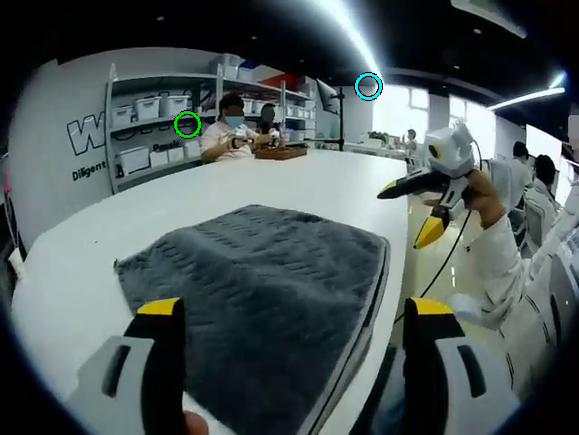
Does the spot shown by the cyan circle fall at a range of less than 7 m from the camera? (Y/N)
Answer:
Y
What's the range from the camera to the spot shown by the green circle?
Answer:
2.40 m
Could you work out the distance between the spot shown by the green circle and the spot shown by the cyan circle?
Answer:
5.00 m
